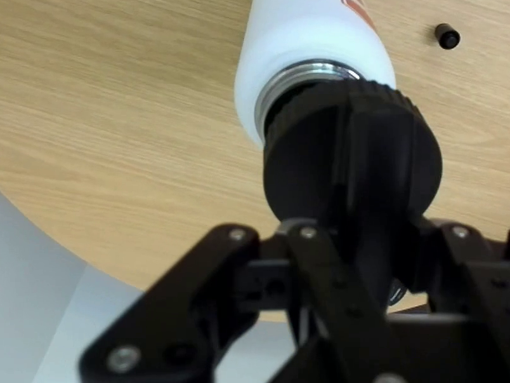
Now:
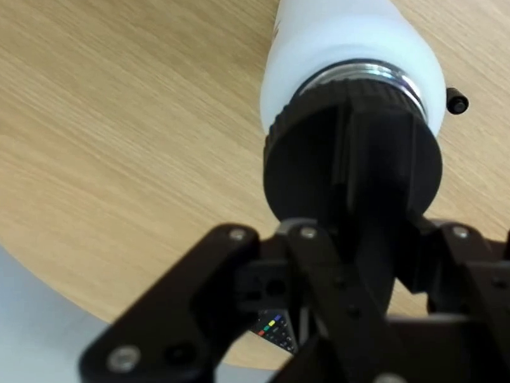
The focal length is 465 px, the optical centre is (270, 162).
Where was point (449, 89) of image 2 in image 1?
[439, 26]
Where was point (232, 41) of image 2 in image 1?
[226, 46]
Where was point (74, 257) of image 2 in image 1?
[159, 264]
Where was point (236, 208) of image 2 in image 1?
hidden
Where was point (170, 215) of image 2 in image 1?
[225, 209]
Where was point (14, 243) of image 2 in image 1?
[108, 265]
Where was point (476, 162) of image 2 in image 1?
[489, 84]
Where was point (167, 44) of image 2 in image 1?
[172, 67]
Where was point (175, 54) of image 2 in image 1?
[182, 73]
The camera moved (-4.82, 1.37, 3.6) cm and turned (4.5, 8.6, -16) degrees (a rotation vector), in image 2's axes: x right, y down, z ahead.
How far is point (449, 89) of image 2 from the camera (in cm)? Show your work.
Match in image 1: (439, 26)
Lens distortion: small
Corrected for the turn = (439, 26) rotated by (-4.5, -8.6, 16) degrees = (386, 109)
Shift in x = 386 - 449 = -63 px
Pixels from centre = 386 - 270 = 116 px
Depth = (focal length * move right - pixels from centre * move ahead) / shift = (465 * (-4.82) - 116 * 3.6) / (-63) = (-2241.3 - 417.6) / (-63) = -2658.9 / (-63) = 42.2 cm
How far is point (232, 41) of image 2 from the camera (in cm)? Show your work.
Match in image 1: (226, 46)
Lens distortion: small
Corrected for the turn = (226, 46) rotated by (-4.5, -8.6, 16) degrees = (185, 64)
Shift in x = 185 - 232 = -47 px
Pixels from centre = 185 - 270 = -85 px
Depth = (focal length * move right - pixels from centre * move ahead) / shift = (465 * (-4.82) - (-85) * 3.6) / (-47) = (-2241.3 - (-306)) / (-47) = -1935.3 / (-47) = 41.2 cm
